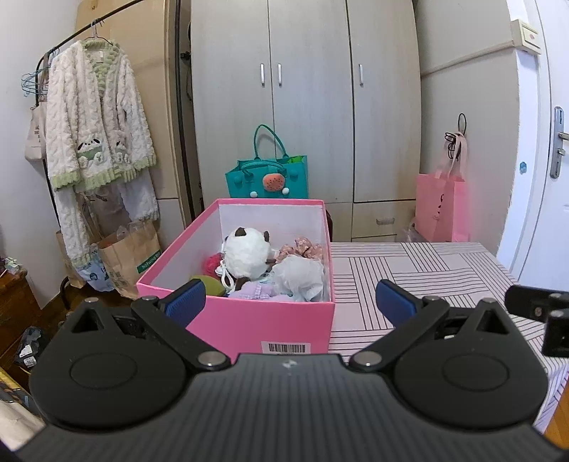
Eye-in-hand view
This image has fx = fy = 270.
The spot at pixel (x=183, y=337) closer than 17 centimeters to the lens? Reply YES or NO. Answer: YES.
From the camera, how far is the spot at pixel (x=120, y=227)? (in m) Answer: Maybe 1.137 meters.
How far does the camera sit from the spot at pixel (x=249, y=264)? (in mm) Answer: 381 millimeters from the camera.
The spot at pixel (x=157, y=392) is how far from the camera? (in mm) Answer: 44 millimeters, roughly.
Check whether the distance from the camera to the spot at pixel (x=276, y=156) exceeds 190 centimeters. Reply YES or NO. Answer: NO.
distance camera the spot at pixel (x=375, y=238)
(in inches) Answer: Estimated at 51.8 inches.
